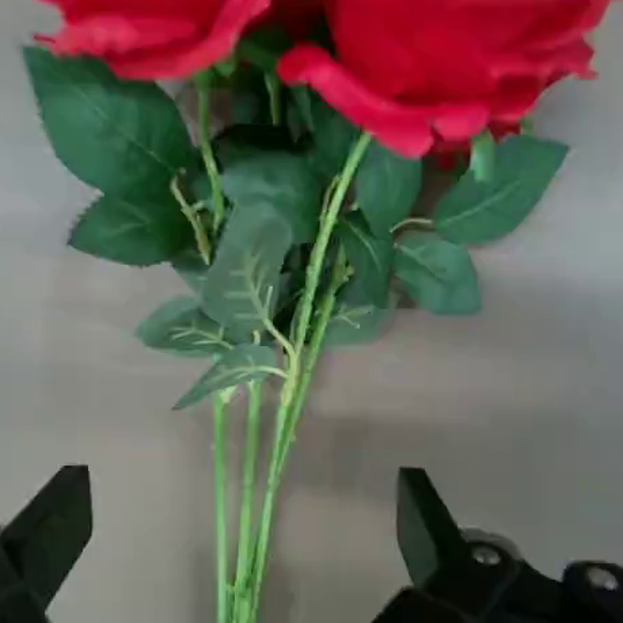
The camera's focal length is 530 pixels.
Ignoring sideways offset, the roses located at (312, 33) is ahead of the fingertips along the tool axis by 1.5 cm.
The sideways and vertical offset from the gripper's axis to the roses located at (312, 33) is 1.9 cm to the right and 13.0 cm up.
